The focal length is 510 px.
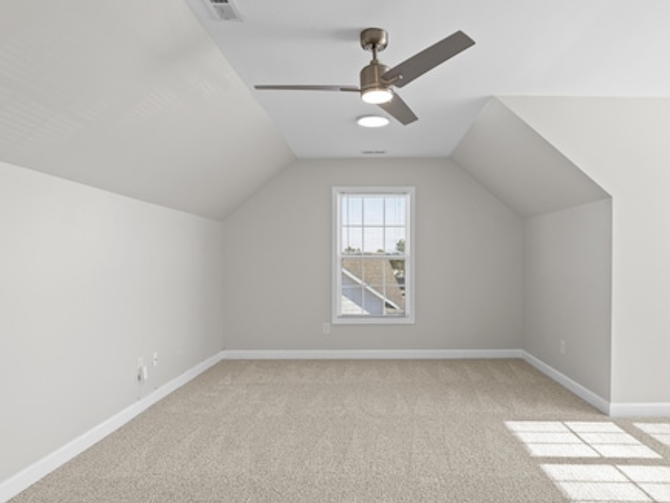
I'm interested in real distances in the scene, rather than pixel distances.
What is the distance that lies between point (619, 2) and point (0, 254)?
3246 mm

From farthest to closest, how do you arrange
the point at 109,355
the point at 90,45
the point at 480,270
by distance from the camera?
the point at 480,270
the point at 109,355
the point at 90,45

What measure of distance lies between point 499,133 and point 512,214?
1923 millimetres

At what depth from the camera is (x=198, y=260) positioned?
5.49m

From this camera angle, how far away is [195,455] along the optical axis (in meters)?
3.12

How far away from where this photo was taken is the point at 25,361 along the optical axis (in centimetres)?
277

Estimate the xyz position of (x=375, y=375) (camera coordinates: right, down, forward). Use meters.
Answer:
(0.43, 1.29, 5.18)

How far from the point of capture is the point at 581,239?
4285mm

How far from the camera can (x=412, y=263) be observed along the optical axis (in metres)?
6.11

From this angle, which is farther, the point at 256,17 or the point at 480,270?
the point at 480,270

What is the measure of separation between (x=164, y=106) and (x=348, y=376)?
3110 millimetres

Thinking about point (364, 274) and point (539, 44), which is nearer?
point (539, 44)

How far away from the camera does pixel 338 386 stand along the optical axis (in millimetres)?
4773

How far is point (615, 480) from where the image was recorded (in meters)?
2.57

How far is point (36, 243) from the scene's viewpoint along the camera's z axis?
2887 millimetres

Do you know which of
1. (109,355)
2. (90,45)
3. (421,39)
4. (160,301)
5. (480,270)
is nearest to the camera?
(90,45)

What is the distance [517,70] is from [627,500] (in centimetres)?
261

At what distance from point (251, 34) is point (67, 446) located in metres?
2.59

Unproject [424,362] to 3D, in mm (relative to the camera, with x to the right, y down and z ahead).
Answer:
(1058, 1307, 5795)

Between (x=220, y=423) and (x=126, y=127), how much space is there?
6.94 feet

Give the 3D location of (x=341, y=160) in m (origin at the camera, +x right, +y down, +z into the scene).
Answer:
(0.09, -1.10, 6.18)

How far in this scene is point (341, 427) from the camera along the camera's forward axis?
357 centimetres
